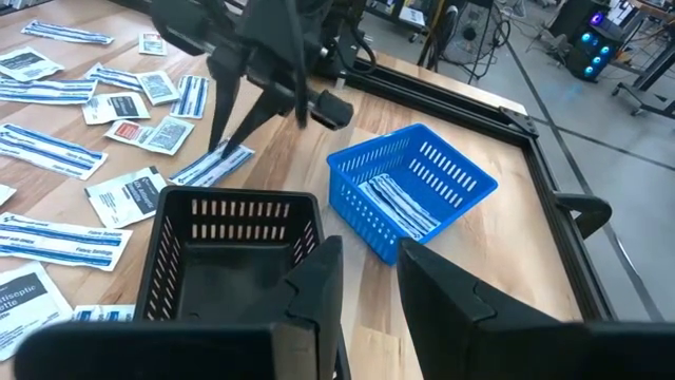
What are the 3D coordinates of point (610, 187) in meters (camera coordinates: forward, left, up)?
(2.320, -1.860, 0.024)

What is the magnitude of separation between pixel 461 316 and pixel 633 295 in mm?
2159

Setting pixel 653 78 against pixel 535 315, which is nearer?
pixel 535 315

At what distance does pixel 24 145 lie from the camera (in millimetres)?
298

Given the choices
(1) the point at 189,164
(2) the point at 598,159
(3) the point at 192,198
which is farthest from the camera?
(2) the point at 598,159

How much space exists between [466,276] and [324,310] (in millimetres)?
33

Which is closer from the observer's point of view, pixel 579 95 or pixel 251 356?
pixel 251 356

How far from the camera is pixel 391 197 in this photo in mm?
377

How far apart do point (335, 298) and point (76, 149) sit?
1.109 feet

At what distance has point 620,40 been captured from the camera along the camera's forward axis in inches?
133.46

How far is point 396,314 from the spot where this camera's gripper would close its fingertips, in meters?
0.195

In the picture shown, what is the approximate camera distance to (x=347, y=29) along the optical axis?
0.551m

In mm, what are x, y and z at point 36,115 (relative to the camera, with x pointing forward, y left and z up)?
(325, 290, 72)

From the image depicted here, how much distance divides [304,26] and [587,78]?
14.721 feet

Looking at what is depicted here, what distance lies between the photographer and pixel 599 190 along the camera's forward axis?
2.259m

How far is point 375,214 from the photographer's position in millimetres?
290

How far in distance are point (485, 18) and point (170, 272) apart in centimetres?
353.4

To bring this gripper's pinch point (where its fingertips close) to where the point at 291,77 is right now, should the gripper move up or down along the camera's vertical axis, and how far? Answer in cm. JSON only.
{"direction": "up", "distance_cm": 11.5}

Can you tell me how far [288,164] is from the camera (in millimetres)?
374

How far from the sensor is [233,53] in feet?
0.924

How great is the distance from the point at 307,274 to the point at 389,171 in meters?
0.341

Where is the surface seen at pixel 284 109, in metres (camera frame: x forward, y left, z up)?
(0.299, 0.047, 0.071)

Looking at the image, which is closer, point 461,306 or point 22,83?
point 461,306

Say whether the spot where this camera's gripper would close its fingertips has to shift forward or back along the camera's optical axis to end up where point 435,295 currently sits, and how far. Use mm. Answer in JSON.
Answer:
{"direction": "back", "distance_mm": 35}

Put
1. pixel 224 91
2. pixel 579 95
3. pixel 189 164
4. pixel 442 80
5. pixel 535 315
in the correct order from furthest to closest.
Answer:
pixel 579 95 → pixel 442 80 → pixel 189 164 → pixel 224 91 → pixel 535 315

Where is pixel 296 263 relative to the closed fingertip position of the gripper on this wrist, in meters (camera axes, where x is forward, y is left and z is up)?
(0.172, 0.045, -0.041)

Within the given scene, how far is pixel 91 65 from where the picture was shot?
1.311ft
